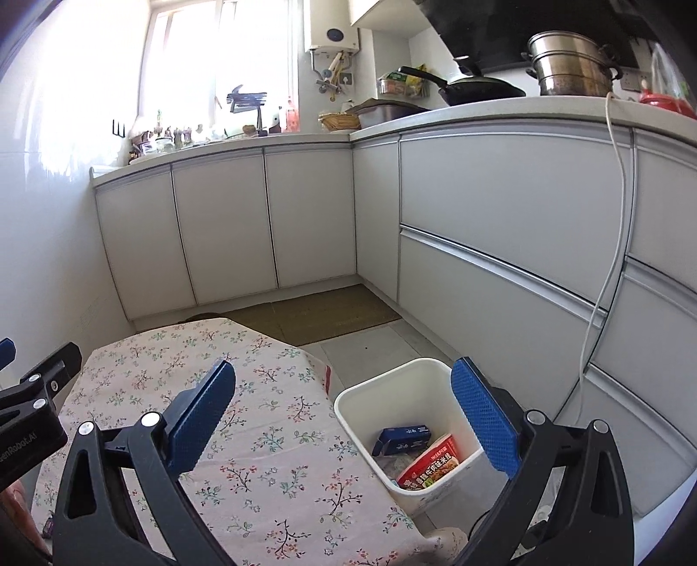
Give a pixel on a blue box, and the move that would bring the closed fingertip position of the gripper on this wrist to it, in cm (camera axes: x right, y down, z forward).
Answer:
(403, 438), offset (12.3, 27.3, 35.4)

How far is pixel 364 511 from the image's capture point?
0.768 ft

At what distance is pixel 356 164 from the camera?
1131 millimetres

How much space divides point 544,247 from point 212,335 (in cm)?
75.9

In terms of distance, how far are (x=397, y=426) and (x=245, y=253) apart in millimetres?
935

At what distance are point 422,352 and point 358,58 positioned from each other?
178.7 centimetres

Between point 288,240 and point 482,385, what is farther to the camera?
point 288,240

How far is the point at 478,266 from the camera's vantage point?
61.6 centimetres

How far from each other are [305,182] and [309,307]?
56.9 centimetres

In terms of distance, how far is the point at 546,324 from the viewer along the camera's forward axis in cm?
44.3

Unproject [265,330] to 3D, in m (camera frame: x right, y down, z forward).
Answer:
(-0.327, 0.177, 1.080)

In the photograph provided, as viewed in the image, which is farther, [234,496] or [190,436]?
[234,496]

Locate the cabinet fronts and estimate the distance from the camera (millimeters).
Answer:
(514, 270), 506 millimeters

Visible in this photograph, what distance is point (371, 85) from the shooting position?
4.169 ft

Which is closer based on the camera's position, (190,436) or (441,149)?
(190,436)

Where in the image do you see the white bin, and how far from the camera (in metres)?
[418, 392], 0.495 metres

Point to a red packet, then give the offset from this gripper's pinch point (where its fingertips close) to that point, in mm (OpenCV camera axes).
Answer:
(431, 466), offset (165, 299, 276)

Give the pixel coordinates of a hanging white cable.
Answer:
(608, 278)

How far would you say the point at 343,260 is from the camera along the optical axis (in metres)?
1.327

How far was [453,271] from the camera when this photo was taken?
71.5cm

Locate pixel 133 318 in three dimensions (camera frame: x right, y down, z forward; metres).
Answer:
(-1.021, 0.145, 1.004)

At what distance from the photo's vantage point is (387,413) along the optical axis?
1.599ft
